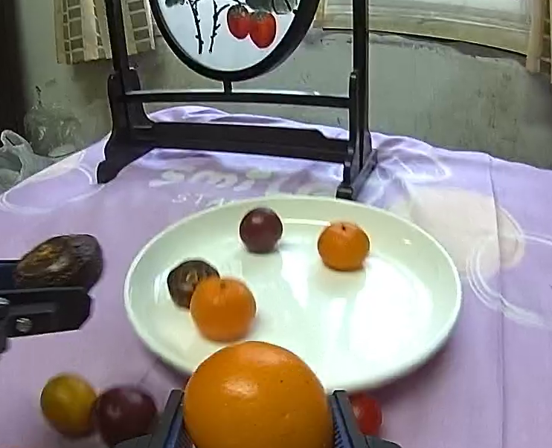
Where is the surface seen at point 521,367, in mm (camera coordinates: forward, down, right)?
(282, 96, 177)

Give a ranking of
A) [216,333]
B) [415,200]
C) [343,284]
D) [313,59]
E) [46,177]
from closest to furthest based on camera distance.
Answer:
[216,333] < [343,284] < [415,200] < [46,177] < [313,59]

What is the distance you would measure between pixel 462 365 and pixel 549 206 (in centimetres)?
29.1

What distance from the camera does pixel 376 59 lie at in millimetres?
1090

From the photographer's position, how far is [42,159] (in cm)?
124.5

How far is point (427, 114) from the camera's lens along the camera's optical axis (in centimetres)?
110.5

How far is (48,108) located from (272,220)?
1439 millimetres

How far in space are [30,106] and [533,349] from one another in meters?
1.790

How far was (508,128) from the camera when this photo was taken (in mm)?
1029

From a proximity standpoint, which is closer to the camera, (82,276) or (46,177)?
(82,276)

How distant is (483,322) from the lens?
0.326 meters

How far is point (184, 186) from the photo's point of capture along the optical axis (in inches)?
21.87

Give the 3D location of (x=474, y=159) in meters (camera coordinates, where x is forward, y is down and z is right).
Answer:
(0.586, -0.095, 0.271)

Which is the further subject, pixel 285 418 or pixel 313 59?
pixel 313 59

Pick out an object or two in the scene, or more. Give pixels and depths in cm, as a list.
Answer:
- large orange (258, 413): 9.4 cm

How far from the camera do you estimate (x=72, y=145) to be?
147.7 cm

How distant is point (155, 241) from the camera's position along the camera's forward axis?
392 mm

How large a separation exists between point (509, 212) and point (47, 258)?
1.489ft
